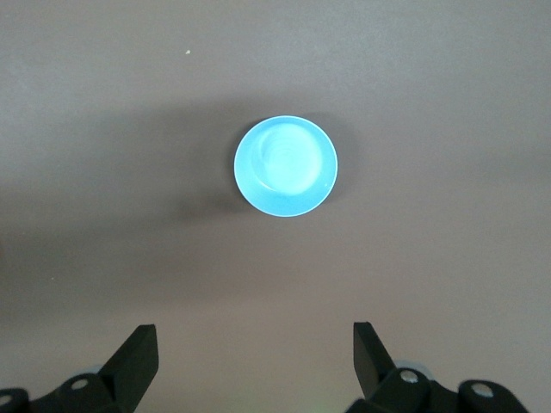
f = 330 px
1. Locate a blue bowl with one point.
(x=286, y=166)
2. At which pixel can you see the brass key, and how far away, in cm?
I'd need a view that shows the brass key, and this one doesn't.
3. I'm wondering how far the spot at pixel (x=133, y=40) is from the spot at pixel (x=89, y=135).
~13.1 cm
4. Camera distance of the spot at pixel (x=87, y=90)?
That's 40.5 cm.
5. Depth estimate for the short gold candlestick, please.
I'd need a view that shows the short gold candlestick, and this one doesn't.
